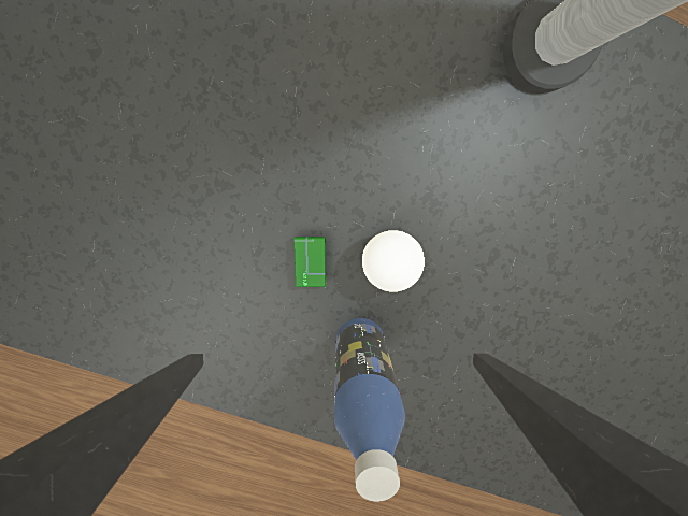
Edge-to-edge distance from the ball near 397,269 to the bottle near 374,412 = 2.1 inches
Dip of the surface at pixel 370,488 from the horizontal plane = 0°
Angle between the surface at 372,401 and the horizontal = 65°
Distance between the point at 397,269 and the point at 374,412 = 5.1 inches
